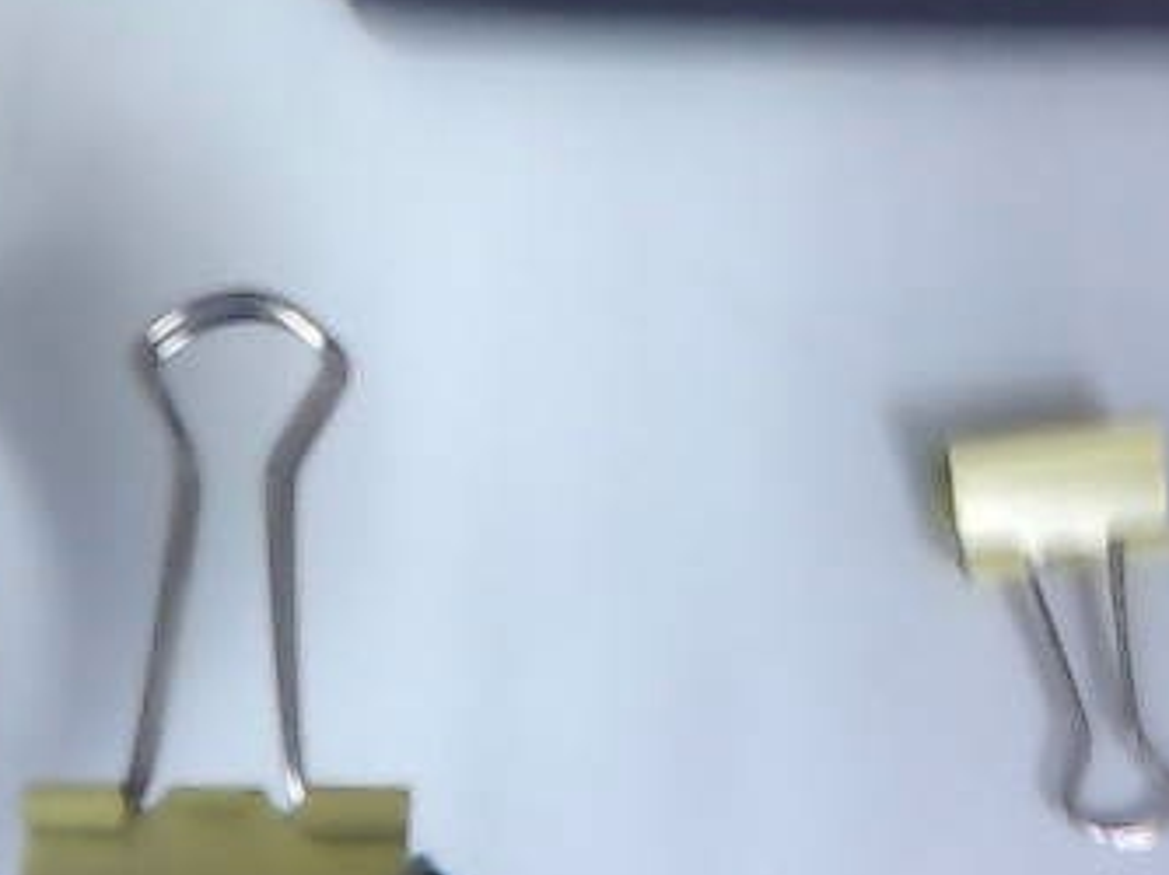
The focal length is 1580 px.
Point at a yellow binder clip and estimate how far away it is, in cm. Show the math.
Pixel: (1044, 498)
Edge pixels: (1053, 427), (1086, 832)
Apparent size = sqrt((1086 - 1053)^2 + (832 - 427)^2) = 406 px
Real size ≈ 4.8 cm
Depth = focal length * real size / apparent size = 1580 * 4.8 / 406 = 18.7 cm
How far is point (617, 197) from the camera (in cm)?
21.6
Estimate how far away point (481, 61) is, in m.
0.222
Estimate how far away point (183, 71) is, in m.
0.227
